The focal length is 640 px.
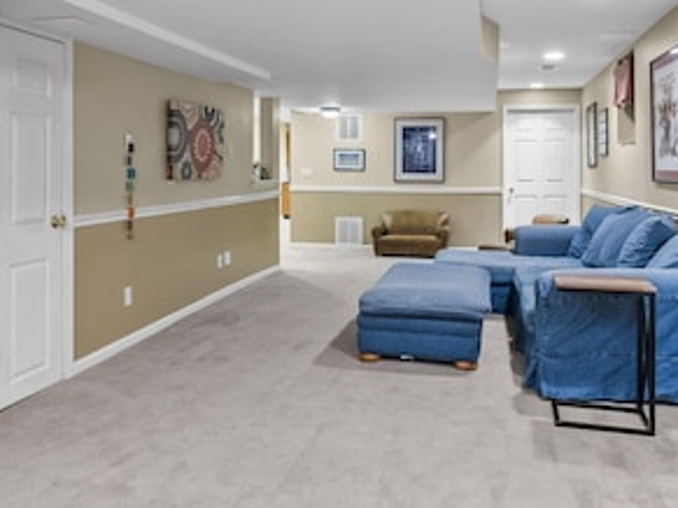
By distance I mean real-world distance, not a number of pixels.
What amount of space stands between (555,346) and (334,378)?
129 cm

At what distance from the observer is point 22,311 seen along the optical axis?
359 centimetres

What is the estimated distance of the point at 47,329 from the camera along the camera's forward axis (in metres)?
3.80

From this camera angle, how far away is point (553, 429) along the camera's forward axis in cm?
314

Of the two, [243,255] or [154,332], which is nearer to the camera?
[154,332]

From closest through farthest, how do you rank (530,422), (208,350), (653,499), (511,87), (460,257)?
(653,499) → (530,422) → (208,350) → (460,257) → (511,87)

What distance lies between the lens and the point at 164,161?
16.2 ft

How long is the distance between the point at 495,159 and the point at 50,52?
655 centimetres

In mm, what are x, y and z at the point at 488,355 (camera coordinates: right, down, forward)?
(1001, 655, 4363)

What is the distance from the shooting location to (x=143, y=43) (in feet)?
12.7

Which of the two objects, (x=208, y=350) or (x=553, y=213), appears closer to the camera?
(x=208, y=350)

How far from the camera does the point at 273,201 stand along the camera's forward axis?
7625mm

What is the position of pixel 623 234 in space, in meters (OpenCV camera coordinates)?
(2.01, -0.16, 4.49)

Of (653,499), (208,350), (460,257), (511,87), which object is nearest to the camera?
(653,499)

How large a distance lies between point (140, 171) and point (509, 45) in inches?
128

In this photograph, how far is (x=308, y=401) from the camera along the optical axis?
3509mm

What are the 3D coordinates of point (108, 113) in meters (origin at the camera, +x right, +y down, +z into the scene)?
(-1.55, -0.96, 4.20)

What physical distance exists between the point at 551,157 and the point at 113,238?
626 centimetres

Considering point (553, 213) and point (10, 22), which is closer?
point (10, 22)

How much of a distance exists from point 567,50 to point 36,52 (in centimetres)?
433

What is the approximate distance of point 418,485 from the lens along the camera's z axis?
2.61m

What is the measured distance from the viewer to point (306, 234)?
32.3 ft

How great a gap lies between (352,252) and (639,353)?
610cm
